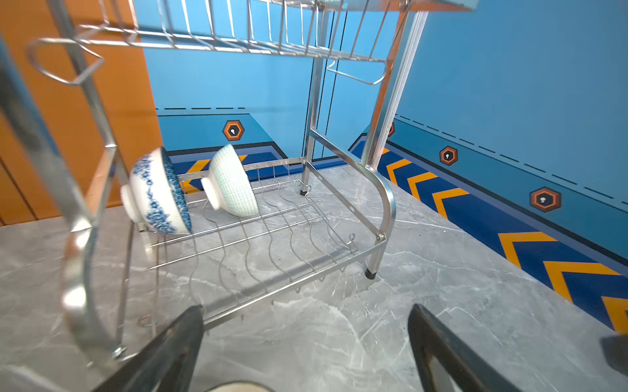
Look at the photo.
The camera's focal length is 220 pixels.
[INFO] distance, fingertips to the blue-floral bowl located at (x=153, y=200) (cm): 23.9
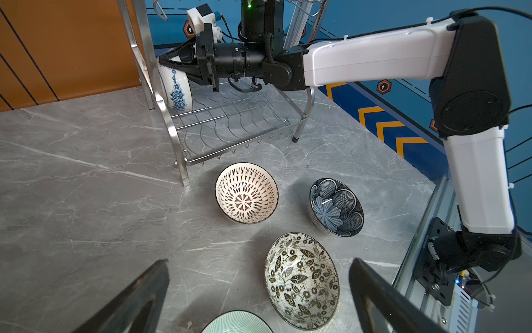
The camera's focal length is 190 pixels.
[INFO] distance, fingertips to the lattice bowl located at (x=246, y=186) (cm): 28.6
